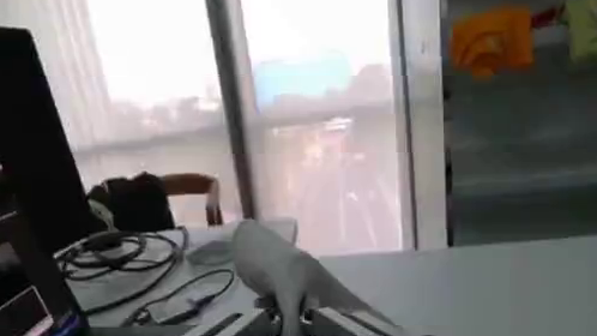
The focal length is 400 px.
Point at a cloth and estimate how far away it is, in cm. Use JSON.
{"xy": [492, 41], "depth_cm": 95.6}
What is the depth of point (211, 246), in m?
0.713
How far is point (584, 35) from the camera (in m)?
0.930
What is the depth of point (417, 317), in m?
0.443
